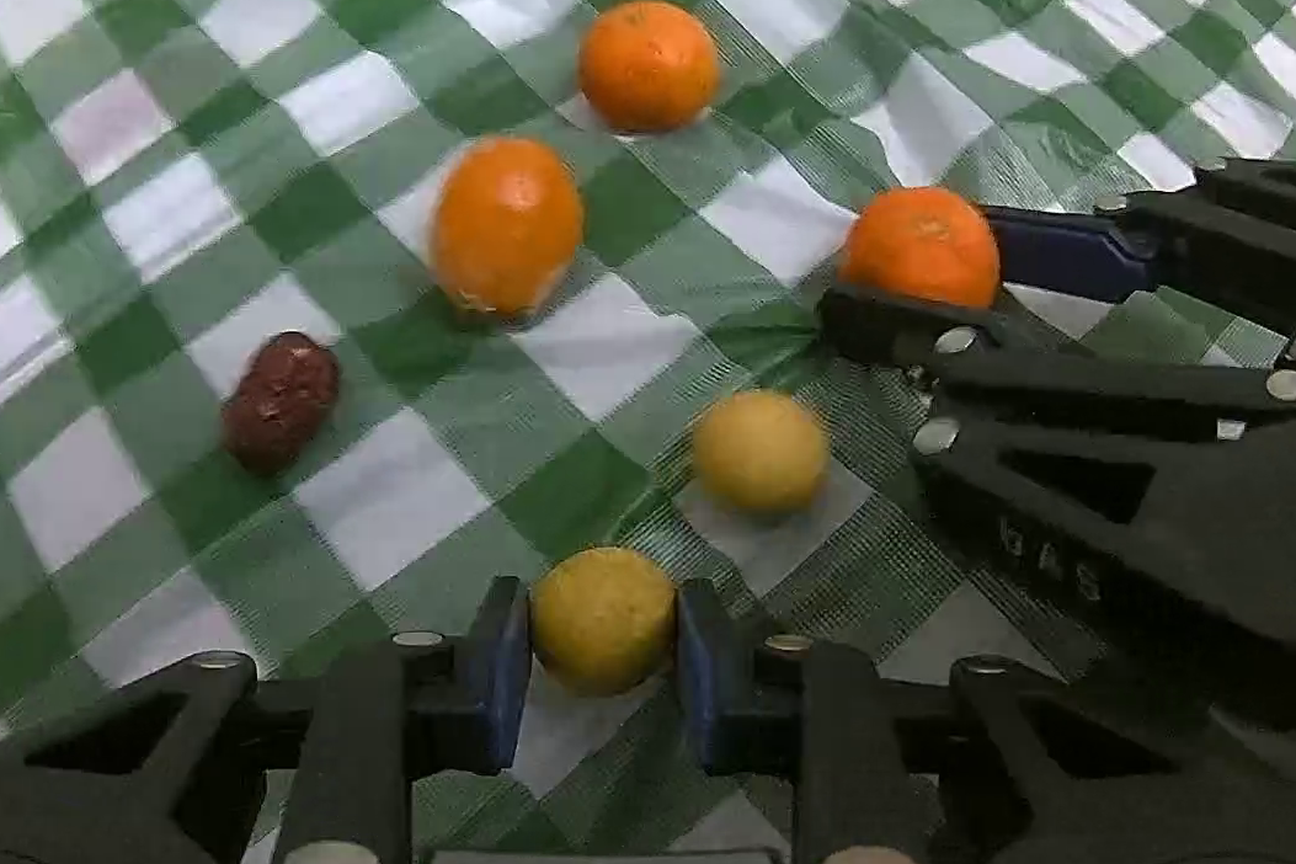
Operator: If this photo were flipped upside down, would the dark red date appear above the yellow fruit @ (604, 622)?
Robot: no
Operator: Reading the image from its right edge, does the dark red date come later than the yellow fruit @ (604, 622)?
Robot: yes
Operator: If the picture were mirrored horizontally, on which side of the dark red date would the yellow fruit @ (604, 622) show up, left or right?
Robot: left
